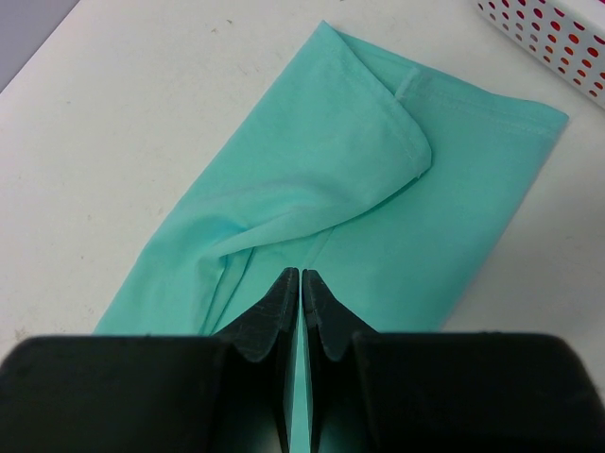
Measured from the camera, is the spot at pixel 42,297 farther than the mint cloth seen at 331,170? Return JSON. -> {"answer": true}
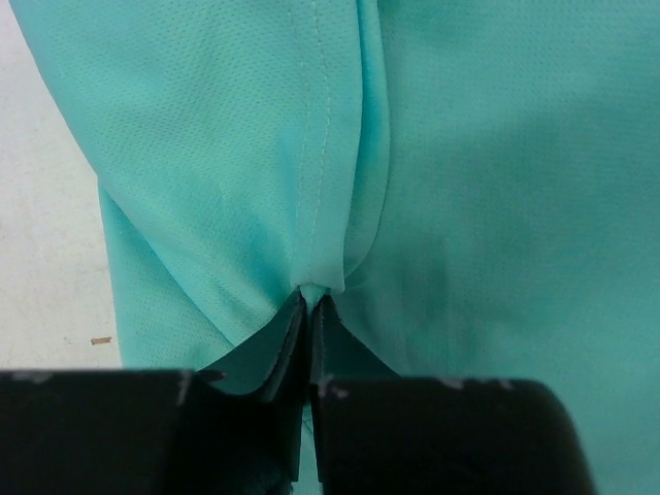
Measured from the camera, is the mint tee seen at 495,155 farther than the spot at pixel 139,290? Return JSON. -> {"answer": false}
